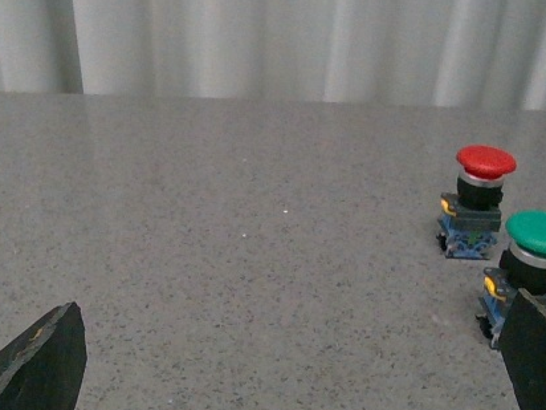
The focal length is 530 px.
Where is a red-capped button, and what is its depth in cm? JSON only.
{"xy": [485, 162], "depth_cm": 34.8}
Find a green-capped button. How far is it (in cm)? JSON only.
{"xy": [542, 232], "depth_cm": 27.5}
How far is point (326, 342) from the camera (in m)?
0.307
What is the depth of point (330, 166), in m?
0.516
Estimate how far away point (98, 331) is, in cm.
31.5
